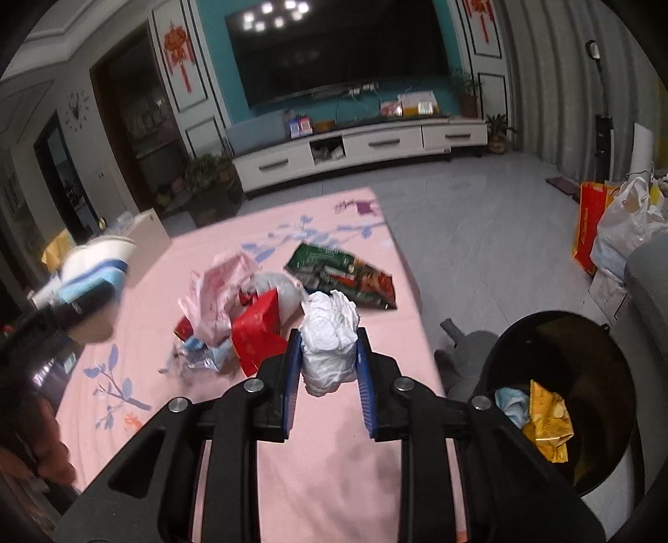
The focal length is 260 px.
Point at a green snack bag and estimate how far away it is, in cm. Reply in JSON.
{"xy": [325, 270], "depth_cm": 28.9}
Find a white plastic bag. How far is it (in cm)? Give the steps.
Pixel: (328, 328)
Endpoints: (302, 343), (355, 343)
Size in pixels = 355 - 302 = 53 px
Physical size ≈ 2.3 cm
Depth = focal length · physical size / size in pixels = 260 · 2.3 / 53 = 11.3 cm
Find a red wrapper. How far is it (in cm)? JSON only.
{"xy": [256, 340], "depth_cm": 25.8}
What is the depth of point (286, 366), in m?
0.09
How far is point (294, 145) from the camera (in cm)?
171.6
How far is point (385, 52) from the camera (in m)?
1.45
